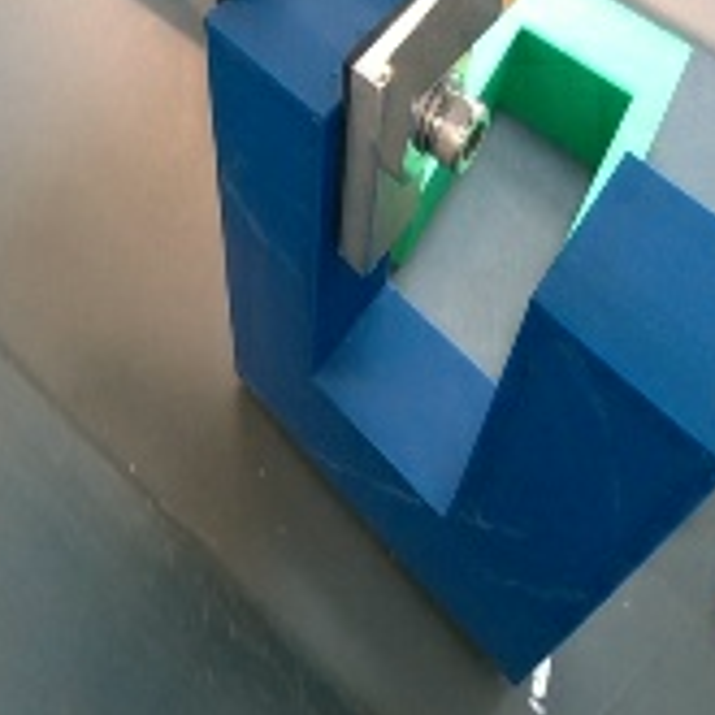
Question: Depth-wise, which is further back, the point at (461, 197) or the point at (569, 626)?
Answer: the point at (461, 197)

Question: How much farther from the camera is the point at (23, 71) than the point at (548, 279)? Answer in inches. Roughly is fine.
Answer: about 5 inches

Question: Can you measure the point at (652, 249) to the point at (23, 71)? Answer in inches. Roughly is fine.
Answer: about 9 inches

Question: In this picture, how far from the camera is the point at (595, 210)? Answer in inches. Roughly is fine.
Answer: about 4 inches

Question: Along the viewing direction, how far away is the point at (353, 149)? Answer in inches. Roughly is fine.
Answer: about 5 inches

